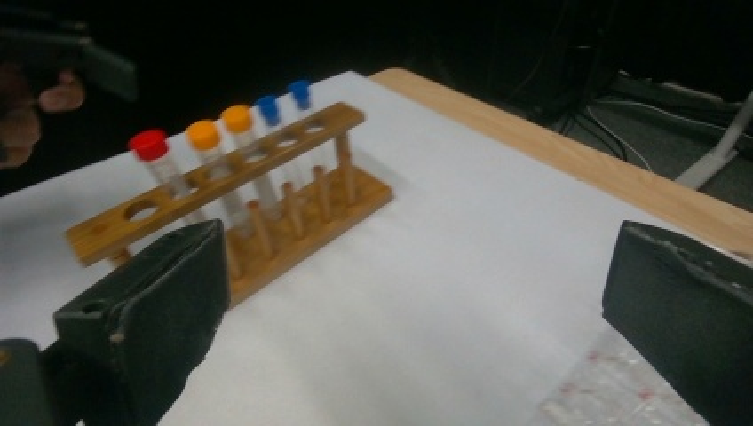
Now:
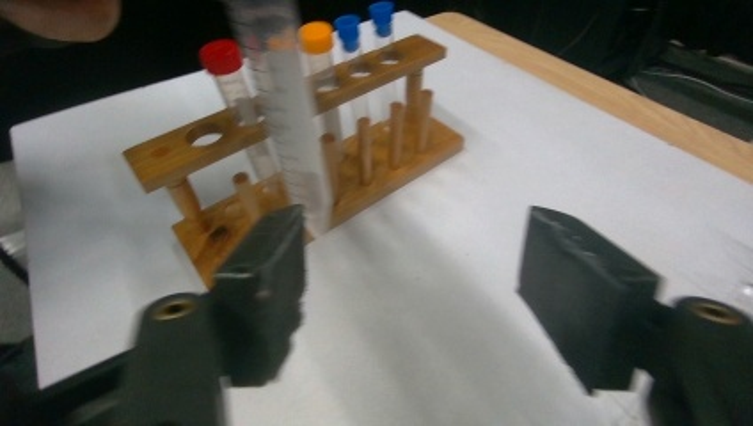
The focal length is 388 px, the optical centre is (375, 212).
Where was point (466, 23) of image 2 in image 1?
[407, 78]
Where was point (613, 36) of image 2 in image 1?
[562, 72]
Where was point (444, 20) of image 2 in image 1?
[387, 76]
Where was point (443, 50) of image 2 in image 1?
[361, 115]
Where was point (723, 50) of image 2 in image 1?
[667, 77]
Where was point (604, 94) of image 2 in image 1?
[528, 136]
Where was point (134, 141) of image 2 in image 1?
[92, 212]
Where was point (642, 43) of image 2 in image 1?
[589, 76]
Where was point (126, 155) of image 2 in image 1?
[68, 234]
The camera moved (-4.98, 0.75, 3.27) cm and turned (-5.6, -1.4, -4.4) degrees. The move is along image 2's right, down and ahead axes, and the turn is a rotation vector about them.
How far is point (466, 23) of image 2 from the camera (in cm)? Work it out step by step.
Same point in image 1: (407, 78)
Lens distortion: small
Without the rotation = (407, 78) rotated by (5.6, 1.4, 4.4) degrees = (430, 37)
Shift in x = 430 - 466 = -36 px
Pixels from centre = 430 - 375 = 55 px
Depth = (focal length * move right - pixels from centre * move ahead) / shift = (388 * (-4.98) - 55 * 3.27) / (-36) = (-1932.24 - 179.85) / (-36) = -2112.09 / (-36) = 58.7 cm
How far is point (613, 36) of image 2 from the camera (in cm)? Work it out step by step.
Same point in image 1: (562, 72)
Lens distortion: small
Without the rotation = (562, 72) rotated by (5.6, 1.4, 4.4) degrees = (594, 42)
Shift in x = 594 - 613 = -19 px
Pixels from centre = 594 - 375 = 219 px
Depth = (focal length * move right - pixels from centre * move ahead) / shift = (388 * (-4.98) - 219 * 3.27) / (-19) = (-1932.24 - 716.13) / (-19) = -2648.37 / (-19) = 139.4 cm
